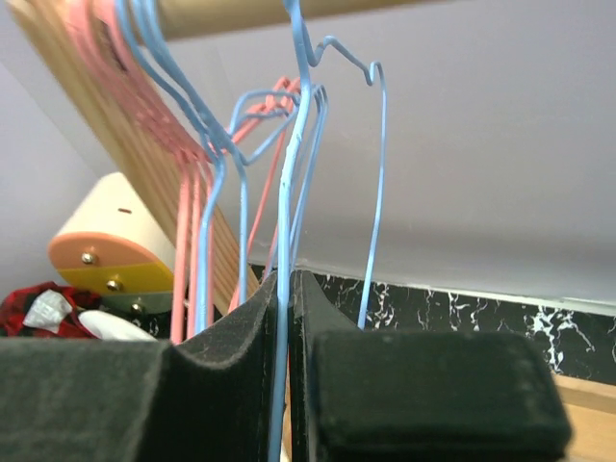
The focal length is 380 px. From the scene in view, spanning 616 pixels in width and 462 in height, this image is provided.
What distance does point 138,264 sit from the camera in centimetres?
63.5

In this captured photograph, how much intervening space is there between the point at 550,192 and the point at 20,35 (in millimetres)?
816

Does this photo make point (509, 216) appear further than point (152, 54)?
Yes

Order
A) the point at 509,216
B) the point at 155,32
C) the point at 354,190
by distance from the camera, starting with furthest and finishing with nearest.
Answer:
the point at 354,190 > the point at 509,216 > the point at 155,32

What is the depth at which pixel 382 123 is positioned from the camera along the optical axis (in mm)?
497

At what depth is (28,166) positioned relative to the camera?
2.277ft

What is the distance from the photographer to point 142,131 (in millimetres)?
221

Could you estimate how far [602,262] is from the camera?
0.539 m

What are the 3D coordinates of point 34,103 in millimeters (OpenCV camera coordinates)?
(-506, -241, 689)

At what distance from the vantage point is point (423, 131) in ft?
1.609

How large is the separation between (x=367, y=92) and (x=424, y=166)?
13.0 centimetres

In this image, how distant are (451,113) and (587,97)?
0.448 feet

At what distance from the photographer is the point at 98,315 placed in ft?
1.861

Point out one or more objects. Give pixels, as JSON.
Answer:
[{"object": "light-blue hanger", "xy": [294, 144]}]

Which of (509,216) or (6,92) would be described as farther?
(6,92)

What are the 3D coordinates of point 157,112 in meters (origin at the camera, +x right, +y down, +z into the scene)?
(-0.082, -0.066, 0.204)

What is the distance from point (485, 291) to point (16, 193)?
33.54 inches

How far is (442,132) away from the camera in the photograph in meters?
0.481
